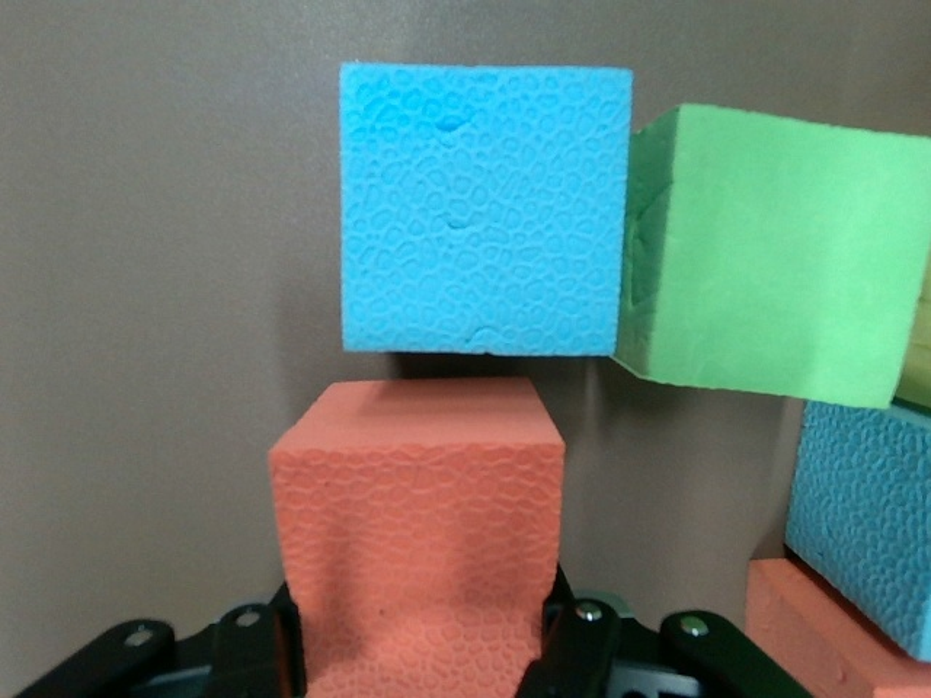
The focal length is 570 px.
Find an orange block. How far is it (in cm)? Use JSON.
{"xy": [418, 487], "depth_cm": 11.2}
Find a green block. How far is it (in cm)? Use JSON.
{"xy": [777, 240], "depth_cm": 12.1}
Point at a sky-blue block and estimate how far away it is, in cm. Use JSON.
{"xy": [486, 173], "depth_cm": 11.5}
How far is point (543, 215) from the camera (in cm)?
11.7
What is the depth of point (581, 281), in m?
0.120
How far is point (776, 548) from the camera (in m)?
0.201
